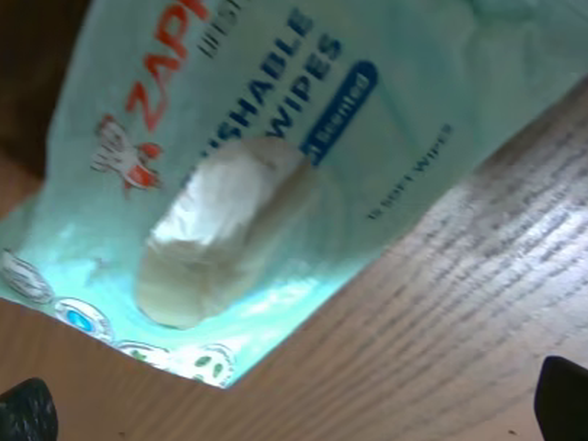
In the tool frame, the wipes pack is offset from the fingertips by 0.0in to the right, 2.3in up and 0.2in forward.
